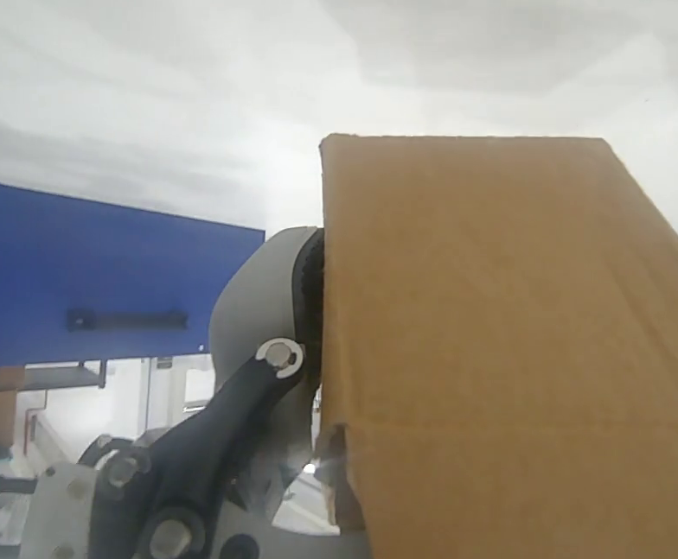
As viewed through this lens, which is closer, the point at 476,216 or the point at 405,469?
the point at 405,469

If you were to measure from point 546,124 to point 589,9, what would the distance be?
0.095 meters

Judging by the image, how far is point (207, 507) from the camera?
2.58 inches

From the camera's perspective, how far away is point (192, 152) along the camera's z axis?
0.269 meters

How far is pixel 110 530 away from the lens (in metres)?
0.065

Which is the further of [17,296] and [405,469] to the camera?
[17,296]

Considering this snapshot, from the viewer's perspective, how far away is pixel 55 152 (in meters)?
0.274

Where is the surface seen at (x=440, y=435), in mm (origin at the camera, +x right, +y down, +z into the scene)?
(16, 25, 67)

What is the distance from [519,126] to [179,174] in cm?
24.4

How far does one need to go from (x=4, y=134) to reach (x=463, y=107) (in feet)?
0.895

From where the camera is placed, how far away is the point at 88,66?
0.550 feet

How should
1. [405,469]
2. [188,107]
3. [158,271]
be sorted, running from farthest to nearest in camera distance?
[158,271], [188,107], [405,469]

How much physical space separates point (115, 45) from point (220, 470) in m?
0.161

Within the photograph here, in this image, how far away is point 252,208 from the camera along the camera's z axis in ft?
1.438

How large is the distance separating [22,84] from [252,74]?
112mm

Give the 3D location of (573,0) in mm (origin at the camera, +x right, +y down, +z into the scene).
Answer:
(73, -86, 122)

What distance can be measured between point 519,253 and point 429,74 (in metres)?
0.113

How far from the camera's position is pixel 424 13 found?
0.433 feet

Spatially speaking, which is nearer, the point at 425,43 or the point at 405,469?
the point at 405,469

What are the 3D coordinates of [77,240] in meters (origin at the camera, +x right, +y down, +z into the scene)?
(-0.280, -0.042, 0.432)

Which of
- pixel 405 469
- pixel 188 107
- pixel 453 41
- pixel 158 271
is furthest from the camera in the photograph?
pixel 158 271

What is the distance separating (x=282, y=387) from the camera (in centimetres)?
8.3

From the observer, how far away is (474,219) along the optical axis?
3.85 inches
